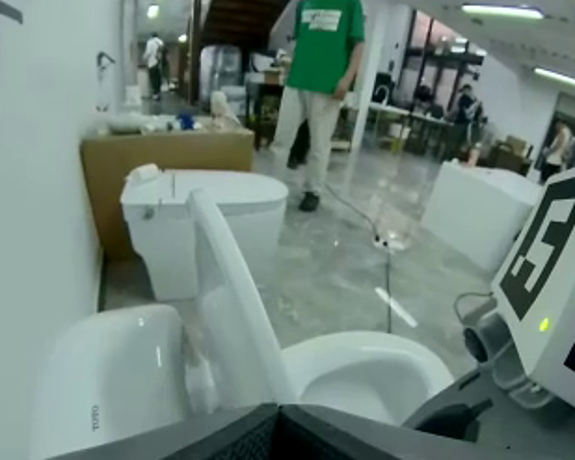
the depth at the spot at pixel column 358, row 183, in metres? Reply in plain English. The depth of the spot at pixel column 358, row 183 is 2.975 metres.
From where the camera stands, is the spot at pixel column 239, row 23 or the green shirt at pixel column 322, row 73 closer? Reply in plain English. Between the spot at pixel column 239, row 23 and the green shirt at pixel column 322, row 73, the one more in the foreground is the green shirt at pixel column 322, row 73.
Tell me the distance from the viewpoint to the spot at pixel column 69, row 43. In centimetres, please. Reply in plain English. The spot at pixel column 69, row 43 appears at a camera distance of 86.3 centimetres.
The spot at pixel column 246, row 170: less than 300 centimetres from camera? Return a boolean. true
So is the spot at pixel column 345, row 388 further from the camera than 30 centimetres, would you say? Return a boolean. true
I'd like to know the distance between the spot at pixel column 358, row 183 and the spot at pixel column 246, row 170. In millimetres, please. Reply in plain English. The Euclidean distance from the spot at pixel column 358, row 183 to the spot at pixel column 246, row 170 measures 1832 millimetres.
